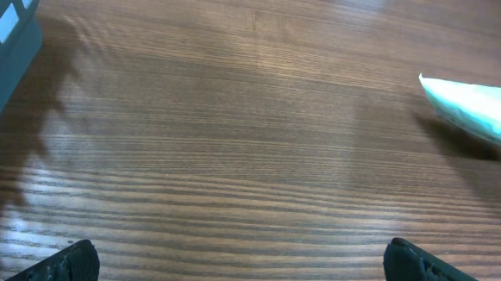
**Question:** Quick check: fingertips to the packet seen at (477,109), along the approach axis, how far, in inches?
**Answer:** 6.6 in

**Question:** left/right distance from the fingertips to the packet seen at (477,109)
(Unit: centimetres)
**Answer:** right: 20.6 cm

